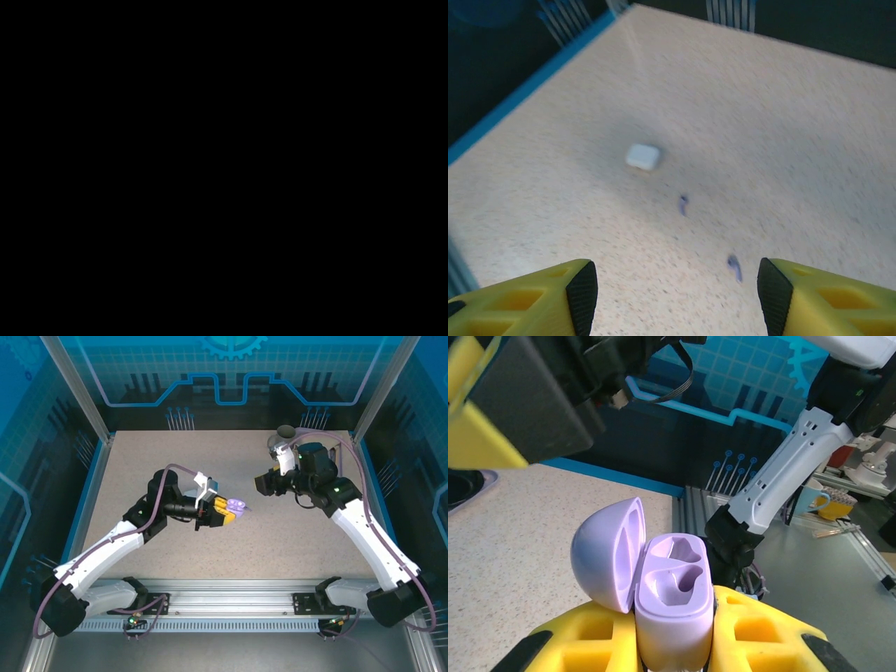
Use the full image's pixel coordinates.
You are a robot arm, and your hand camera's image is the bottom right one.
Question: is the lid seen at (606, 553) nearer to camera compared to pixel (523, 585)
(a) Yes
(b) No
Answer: (a)

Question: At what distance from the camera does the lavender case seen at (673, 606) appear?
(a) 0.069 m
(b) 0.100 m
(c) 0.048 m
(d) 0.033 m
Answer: (a)

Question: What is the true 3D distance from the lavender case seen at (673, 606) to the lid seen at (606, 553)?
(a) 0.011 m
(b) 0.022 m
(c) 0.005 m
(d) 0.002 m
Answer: (b)

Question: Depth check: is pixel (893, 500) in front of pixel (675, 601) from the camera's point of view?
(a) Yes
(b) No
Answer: (b)

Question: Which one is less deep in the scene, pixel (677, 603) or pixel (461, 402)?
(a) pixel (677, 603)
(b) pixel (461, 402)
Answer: (a)

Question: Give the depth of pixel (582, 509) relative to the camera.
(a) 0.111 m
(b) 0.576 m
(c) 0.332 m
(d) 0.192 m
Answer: (b)

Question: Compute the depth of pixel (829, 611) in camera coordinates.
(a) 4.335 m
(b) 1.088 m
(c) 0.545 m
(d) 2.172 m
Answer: (c)

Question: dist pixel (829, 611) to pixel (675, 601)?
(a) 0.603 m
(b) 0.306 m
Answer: (a)

